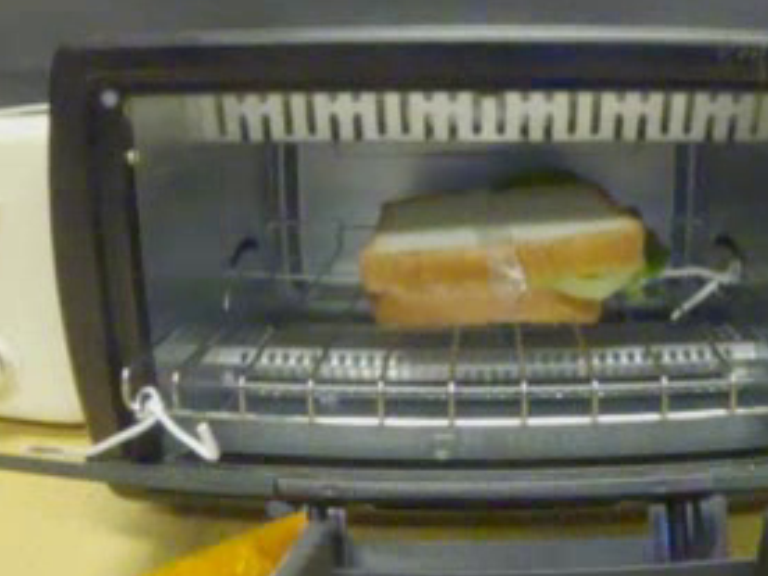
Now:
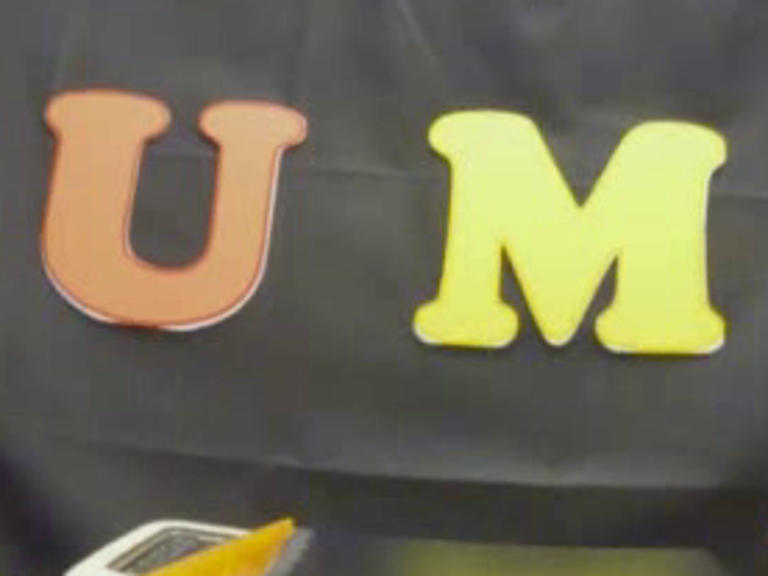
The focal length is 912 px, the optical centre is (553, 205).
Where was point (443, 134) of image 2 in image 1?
out of view
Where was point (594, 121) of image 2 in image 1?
out of view
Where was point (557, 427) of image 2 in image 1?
out of view
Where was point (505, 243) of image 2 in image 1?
out of view
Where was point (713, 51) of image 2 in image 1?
out of view
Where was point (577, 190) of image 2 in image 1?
out of view
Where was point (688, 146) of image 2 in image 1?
out of view
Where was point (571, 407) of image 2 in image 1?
out of view
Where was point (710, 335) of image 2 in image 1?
out of view
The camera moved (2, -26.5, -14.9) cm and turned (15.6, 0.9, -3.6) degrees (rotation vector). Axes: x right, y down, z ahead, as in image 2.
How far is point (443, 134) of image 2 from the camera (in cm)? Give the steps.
Match in image 1: out of view, so can't triangulate
Depth ≈ 100.5 cm
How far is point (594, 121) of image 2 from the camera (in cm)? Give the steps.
Match in image 1: out of view, so can't triangulate
Depth ≈ 102.8 cm
